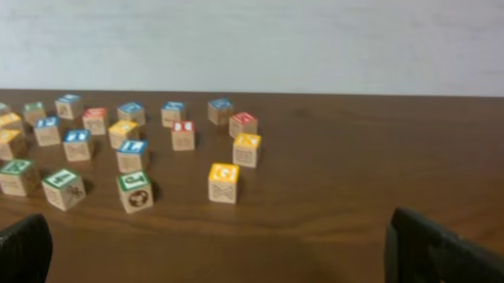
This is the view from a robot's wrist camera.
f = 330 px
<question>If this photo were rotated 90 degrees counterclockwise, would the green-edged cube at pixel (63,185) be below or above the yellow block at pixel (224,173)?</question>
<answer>Below.</answer>
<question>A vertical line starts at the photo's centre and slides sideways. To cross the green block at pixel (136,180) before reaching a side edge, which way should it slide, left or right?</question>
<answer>Left.</answer>
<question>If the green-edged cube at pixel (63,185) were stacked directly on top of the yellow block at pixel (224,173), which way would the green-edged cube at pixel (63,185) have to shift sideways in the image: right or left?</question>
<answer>Right.</answer>
